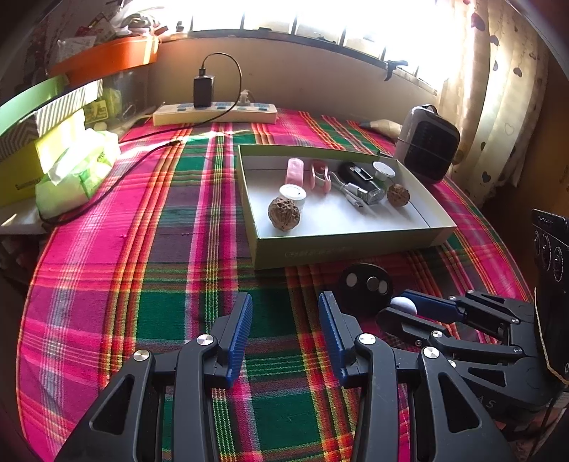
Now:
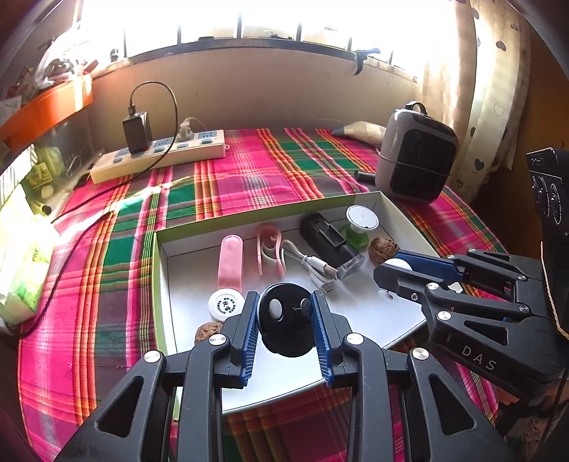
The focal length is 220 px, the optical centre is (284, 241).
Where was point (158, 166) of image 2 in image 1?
[218, 120]
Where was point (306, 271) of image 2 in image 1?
[343, 194]
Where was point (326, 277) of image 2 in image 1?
[358, 196]
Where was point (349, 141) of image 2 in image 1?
[373, 133]
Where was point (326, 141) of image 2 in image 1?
[355, 130]
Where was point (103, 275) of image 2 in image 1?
[174, 176]
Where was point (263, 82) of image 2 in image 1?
[308, 75]
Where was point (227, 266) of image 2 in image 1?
[293, 172]
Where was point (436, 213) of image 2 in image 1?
[440, 192]
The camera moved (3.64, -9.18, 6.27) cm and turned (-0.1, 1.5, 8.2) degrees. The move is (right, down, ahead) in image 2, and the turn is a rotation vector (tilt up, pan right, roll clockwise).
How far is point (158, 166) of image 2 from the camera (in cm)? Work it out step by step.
Same point in image 1: (218, 120)
Lens distortion: too large to triangulate
Depth ≈ 30.0 cm
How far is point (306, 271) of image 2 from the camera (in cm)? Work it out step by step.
Same point in image 1: (343, 194)
Lens distortion: small
Corrected for the turn = (343, 194) rotated by (0.1, -1.5, -8.2) degrees = (330, 186)
Shift in y = 186 − 271 = -85 px
Pixels from centre = 186 − 241 = -55 px
Depth = (focal length × move down − pixels from centre × move ahead) / shift = (220 × (-9.18) − (-55) × 6.27) / (-85) = (-2019.6 − (-344.85)) / (-85) = -1674.75 / (-85) = 19.7 cm
